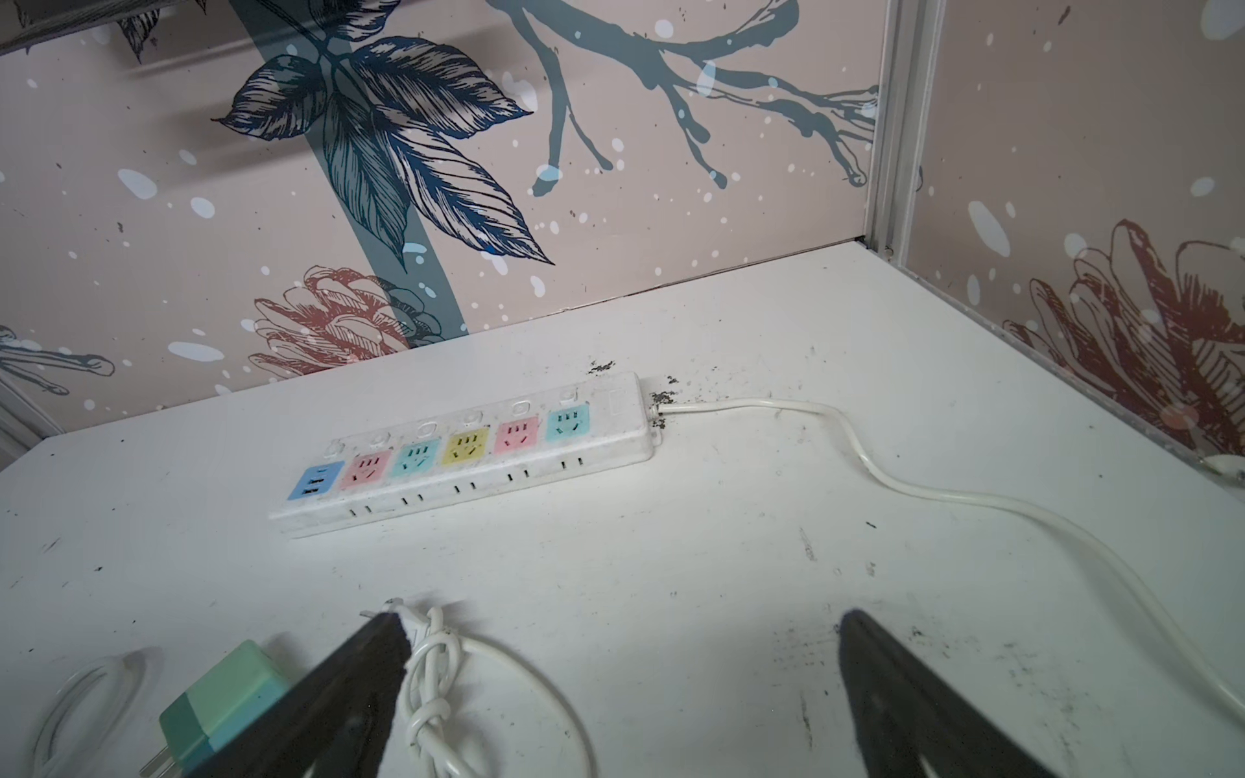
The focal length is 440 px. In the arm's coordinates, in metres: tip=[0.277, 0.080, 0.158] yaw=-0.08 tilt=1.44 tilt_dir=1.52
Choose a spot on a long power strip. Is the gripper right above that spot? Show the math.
Long power strip: pixel (472, 451)
Going straight down, the gripper lands: below the picture
Gap right in the picture ~ -0.142 m
Gap up in the picture ~ 0.206 m
Picture right, in the arm's axes = (cos(yaw), sin(yaw)) = (cos(-0.08), sin(-0.08)) = (0.997, -0.080)
Picture up, in the arm's axes = (-sin(yaw), cos(yaw)) = (0.080, 0.997)
Move = gap right * picture right + gap up * picture up = -0.142 * (0.997, -0.080) + 0.206 * (0.080, 0.997) = (-0.125, 0.217) m
Target = tip + move = (0.277, 0.080) + (-0.125, 0.217) = (0.152, 0.297) m
Distance to move = sqrt((-0.125)**2 + 0.217**2) = 0.250 m
Lined up (within 0.02 m)? 0.250 >= 0.02, so no
